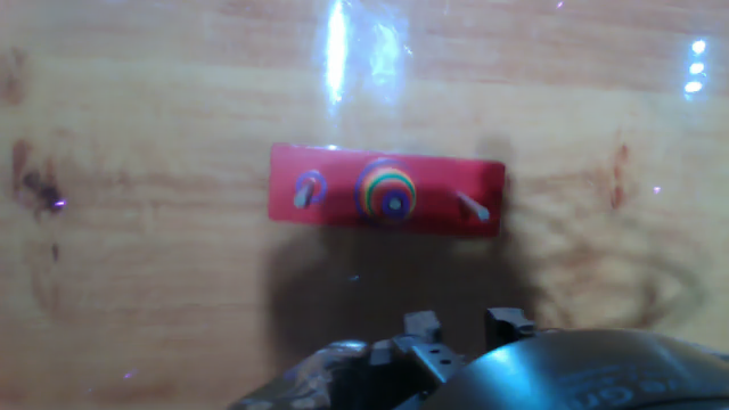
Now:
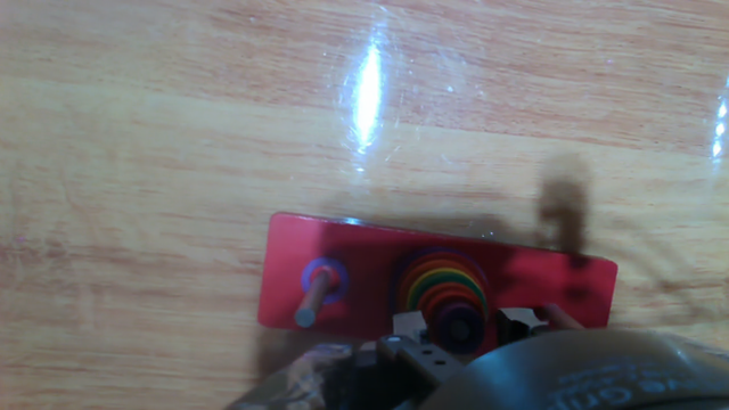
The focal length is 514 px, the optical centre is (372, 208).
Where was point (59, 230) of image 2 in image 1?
[125, 164]
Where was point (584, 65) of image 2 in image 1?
[479, 28]
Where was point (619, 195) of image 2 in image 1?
[507, 117]
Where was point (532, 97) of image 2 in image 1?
[444, 52]
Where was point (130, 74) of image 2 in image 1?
[165, 52]
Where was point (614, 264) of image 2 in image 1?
[503, 164]
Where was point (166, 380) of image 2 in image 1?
[208, 263]
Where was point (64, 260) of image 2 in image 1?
[130, 185]
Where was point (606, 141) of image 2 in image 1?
[497, 80]
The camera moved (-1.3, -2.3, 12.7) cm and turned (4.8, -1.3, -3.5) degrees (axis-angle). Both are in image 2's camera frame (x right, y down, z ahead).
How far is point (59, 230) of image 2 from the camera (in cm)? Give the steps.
Same point in image 1: (125, 164)
Lens distortion: small
Corrected for the turn = (125, 164) rotated by (-4.8, 1.3, 3.5) degrees = (142, 193)
Disparity in x = 142 − 59 = 83 px
Pixels from centre = 142 − 372 = -230 px
Depth = (focal length × move right − pixels from centre × move ahead) ÷ disparity = (514 × (-1.3) − (-230) × 12.7) ÷ 83 = (-668.2 − (-2921)) ÷ 83 = 2252.8 ÷ 83 = 27.1 cm
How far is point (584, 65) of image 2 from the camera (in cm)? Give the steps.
Same point in image 1: (479, 28)
Lens distortion: small
Corrected for the turn = (479, 28) rotated by (-4.8, 1.3, 3.5) degrees = (498, 81)
Disparity in x = 498 − 584 = -86 px
Pixels from centre = 498 − 372 = 126 px
Depth = (focal length × move right − pixels from centre × move ahead) ÷ disparity = (514 × (-1.3) − 126 × 12.7) ÷ (-86) = (-668.2 − 1600.2) ÷ (-86) = -2268.4 ÷ (-86) = 26.4 cm
